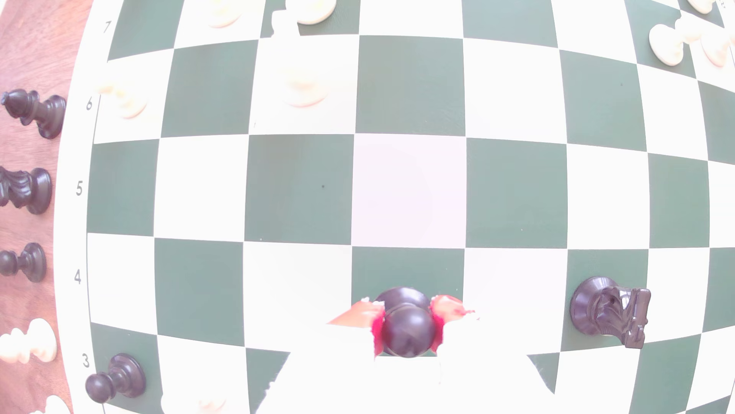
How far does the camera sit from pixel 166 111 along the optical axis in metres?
0.15

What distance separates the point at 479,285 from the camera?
152 mm

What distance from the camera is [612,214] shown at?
15.3cm

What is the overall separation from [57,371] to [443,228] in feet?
0.60

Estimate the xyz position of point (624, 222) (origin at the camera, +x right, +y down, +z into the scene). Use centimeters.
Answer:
(8.7, 0.2, 15.3)

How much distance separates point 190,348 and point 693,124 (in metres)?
0.22

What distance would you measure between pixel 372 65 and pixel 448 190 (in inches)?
1.96

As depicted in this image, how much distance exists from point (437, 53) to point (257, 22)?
0.07 m

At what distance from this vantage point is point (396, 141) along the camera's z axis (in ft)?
0.51

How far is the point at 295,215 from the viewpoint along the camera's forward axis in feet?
0.50

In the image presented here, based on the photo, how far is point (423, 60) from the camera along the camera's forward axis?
15.5 cm

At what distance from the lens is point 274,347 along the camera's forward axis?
5.95 inches

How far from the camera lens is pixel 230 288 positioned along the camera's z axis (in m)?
0.15

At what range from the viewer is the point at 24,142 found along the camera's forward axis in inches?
6.13

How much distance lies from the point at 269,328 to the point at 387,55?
10.1 centimetres

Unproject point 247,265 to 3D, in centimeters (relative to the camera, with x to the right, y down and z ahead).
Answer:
(-4.6, 1.6, 15.2)

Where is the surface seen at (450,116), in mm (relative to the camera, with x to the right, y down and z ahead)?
(22, -34, 154)

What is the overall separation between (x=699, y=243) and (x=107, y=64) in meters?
0.26
